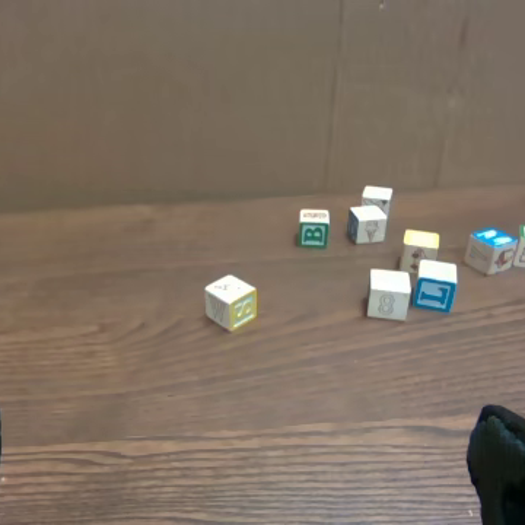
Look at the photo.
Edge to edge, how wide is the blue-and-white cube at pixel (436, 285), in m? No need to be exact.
0.03 meters.

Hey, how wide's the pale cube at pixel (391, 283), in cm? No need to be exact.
3 centimeters.

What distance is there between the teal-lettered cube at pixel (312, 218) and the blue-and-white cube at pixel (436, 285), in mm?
147 millimeters.

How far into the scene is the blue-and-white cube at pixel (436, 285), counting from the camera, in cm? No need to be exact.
38 centimeters.

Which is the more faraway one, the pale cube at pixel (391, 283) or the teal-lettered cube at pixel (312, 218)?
The teal-lettered cube.

